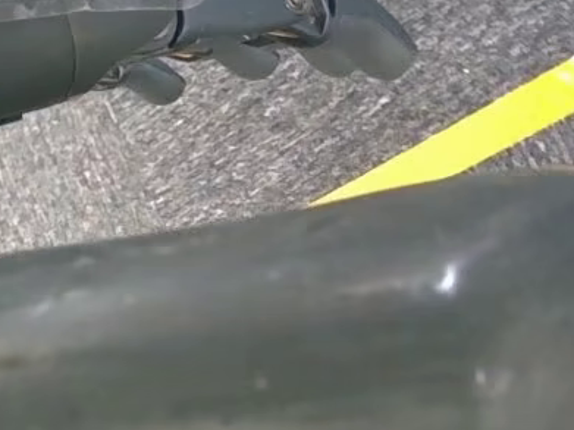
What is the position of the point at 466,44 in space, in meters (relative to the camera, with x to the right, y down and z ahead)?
(0.164, -0.157, 0.580)

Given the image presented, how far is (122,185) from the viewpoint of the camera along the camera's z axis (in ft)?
2.434

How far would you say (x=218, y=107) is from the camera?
68.3cm

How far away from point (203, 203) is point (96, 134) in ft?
0.547

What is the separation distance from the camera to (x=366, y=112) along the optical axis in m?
0.620

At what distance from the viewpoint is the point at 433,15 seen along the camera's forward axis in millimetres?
588

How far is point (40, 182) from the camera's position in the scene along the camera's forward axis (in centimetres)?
79.2

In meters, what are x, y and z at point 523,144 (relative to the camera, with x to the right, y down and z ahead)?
(0.209, -0.063, 0.565)

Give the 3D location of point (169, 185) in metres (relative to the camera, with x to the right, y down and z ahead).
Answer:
(-0.134, -0.034, 0.716)

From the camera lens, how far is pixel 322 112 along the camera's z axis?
637 mm

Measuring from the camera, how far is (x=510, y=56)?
566 mm

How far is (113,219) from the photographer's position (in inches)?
29.56

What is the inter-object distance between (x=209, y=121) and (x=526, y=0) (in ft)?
1.102

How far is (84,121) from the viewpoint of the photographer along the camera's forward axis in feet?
2.475
